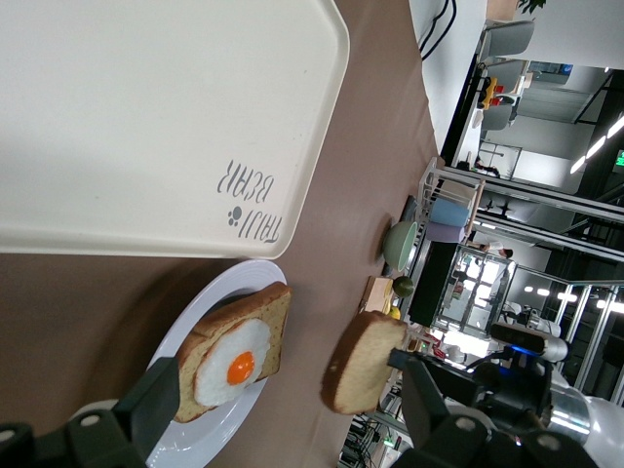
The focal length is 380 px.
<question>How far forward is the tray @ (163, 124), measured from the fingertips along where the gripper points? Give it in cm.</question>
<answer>9.4cm forward.</answer>
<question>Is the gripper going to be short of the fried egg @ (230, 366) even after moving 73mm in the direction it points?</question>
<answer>yes</answer>
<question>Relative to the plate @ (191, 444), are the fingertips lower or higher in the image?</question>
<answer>The fingertips are higher in the image.</answer>
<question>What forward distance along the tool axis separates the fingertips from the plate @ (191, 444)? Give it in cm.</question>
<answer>About 17.9cm.</answer>
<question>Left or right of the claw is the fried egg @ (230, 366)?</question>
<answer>Left, I think.</answer>
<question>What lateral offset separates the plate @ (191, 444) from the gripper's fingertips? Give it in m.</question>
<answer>0.107m left.</answer>
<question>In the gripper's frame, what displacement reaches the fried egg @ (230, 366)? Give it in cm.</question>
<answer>Move the gripper 6.7cm left, 7.0cm down and 17.5cm forward.</answer>
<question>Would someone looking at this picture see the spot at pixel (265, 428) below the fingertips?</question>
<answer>Yes.</answer>
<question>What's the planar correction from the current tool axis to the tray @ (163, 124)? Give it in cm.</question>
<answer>Aligning the claw with the tray @ (163, 124) in the end effector's frame takes 8.9cm left and 12.9cm up.</answer>
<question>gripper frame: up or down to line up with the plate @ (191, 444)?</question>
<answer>In the gripper frame, the vertical direction toward the plate @ (191, 444) is down.</answer>
